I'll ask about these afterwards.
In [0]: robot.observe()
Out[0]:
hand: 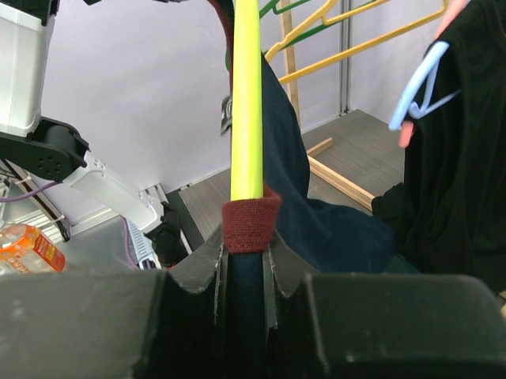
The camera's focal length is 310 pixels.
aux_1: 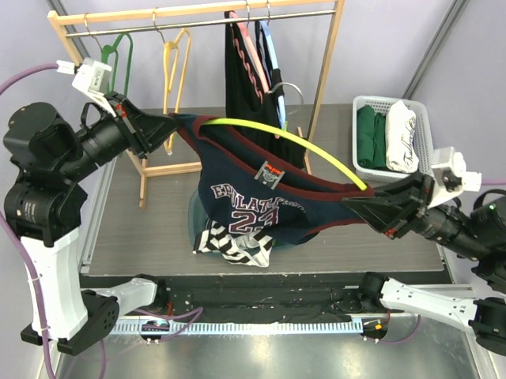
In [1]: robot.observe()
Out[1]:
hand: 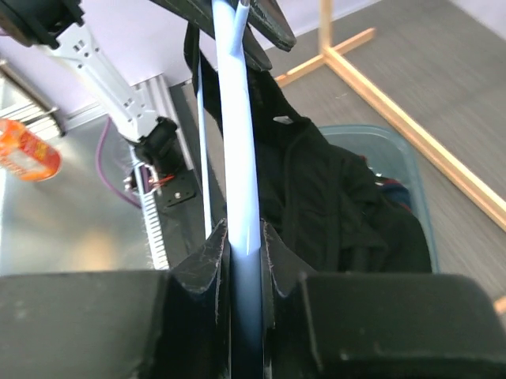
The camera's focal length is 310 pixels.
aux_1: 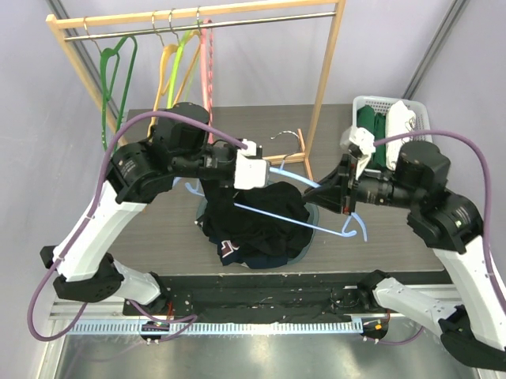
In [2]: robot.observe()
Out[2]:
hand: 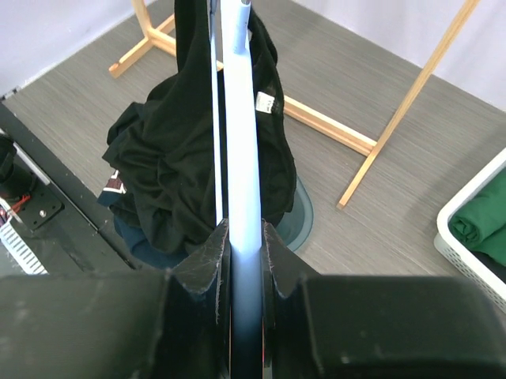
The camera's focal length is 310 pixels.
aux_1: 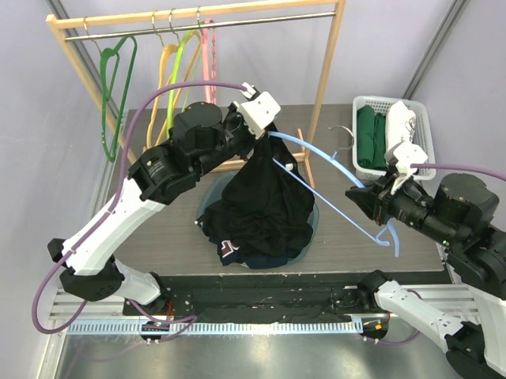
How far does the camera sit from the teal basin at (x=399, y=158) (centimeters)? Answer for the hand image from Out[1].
51.8
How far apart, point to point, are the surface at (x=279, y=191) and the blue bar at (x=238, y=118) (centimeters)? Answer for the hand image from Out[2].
31.1
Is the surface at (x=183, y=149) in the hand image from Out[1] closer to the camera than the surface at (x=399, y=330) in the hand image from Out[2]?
No
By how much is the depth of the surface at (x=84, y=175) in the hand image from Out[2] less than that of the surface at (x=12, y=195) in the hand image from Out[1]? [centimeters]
13.5
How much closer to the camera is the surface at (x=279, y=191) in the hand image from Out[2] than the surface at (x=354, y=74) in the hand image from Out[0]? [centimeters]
64.0
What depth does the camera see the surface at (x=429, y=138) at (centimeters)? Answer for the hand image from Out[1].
55.2
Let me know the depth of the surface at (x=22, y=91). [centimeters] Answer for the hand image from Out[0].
42.5
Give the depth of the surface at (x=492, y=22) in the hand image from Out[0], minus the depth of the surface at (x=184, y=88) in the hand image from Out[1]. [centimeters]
-51.3
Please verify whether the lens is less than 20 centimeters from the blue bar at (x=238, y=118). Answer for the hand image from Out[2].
Yes
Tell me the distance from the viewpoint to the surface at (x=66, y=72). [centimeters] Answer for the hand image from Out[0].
71.0
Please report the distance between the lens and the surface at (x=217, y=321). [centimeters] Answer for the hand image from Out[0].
7.4
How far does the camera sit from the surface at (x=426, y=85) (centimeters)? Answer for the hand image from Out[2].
69.4
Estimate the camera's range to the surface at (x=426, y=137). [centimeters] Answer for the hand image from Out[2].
63.7
